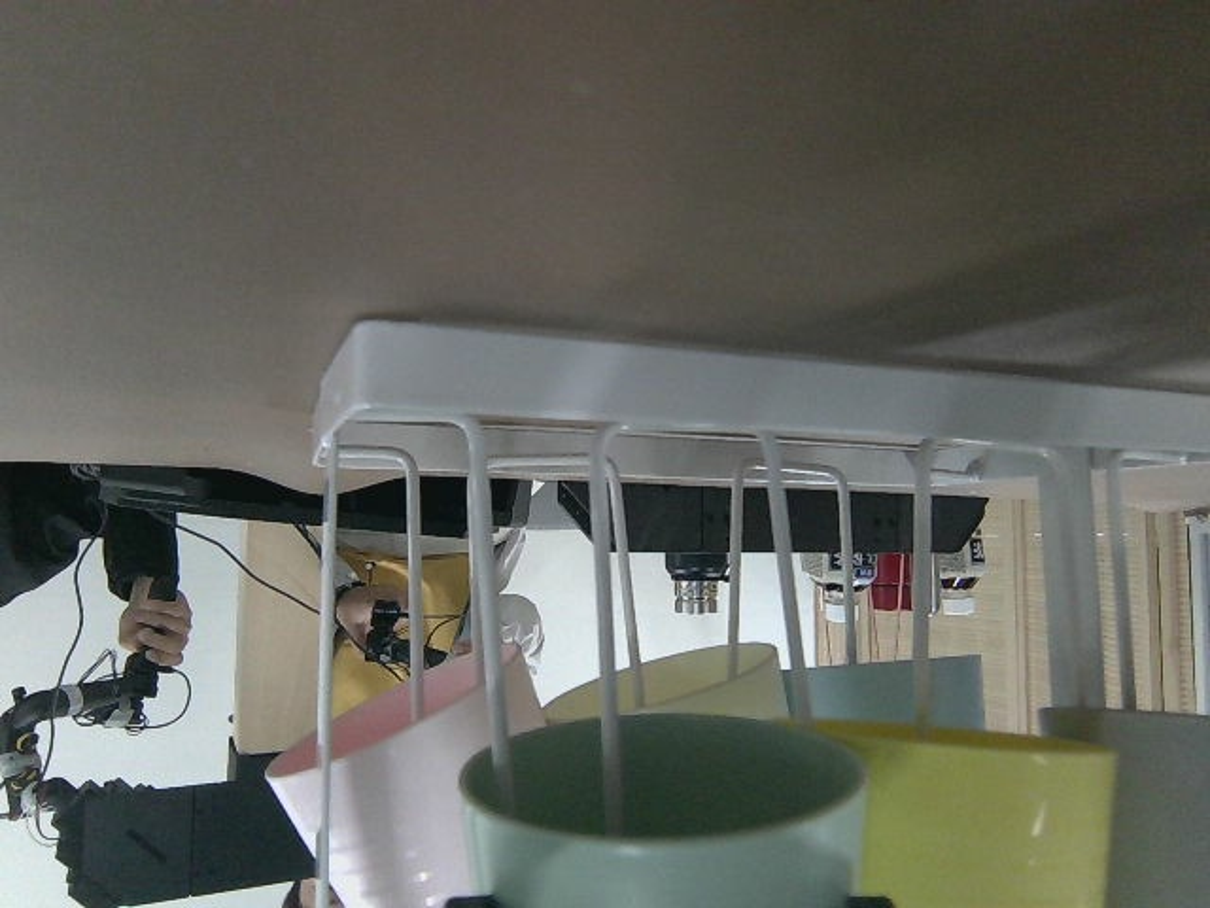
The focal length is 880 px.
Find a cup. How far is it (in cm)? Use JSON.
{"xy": [742, 808], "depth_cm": 17.3}
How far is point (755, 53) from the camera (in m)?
0.06
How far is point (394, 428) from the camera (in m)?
0.27
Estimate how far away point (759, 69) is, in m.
0.07
